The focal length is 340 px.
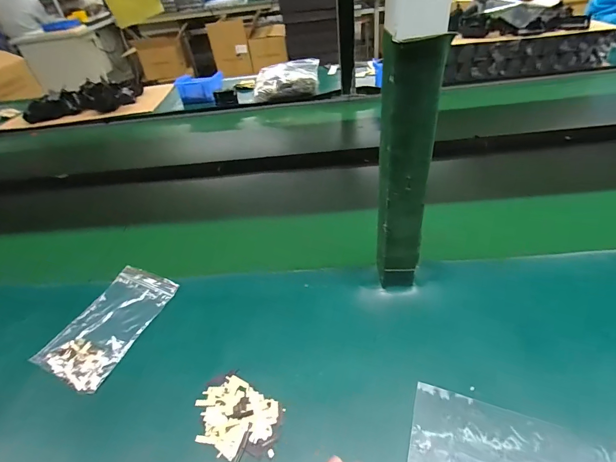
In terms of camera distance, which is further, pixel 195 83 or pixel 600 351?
pixel 195 83

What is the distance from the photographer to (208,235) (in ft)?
2.07

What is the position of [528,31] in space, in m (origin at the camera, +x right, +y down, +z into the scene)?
(0.560, -0.507, 0.838)

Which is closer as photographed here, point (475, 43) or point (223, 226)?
point (223, 226)

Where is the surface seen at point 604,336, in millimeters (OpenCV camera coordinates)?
(317, 111, 378)

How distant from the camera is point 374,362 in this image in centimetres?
38.8

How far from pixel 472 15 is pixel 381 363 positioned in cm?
94.3

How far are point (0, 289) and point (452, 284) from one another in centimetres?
59.5

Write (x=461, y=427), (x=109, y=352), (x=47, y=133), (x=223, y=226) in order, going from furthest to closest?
(x=47, y=133) > (x=223, y=226) > (x=109, y=352) > (x=461, y=427)

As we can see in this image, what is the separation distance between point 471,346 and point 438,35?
311 mm

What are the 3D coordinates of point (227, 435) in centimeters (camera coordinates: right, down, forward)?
(-7.7, 19.5, 34.3)

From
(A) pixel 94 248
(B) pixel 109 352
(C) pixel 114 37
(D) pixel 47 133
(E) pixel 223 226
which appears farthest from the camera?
(C) pixel 114 37

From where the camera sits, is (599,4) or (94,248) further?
(599,4)

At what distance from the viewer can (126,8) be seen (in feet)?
2.30

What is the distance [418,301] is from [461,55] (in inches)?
29.62

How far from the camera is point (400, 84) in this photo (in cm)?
26.8

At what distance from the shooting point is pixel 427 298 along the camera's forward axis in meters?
0.42

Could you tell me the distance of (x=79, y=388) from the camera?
38.0 centimetres

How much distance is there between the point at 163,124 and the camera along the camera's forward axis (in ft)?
3.65

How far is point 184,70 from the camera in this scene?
2152 millimetres

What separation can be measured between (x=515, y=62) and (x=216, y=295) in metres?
0.94

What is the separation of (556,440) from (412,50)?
0.36 m

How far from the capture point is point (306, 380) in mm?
381
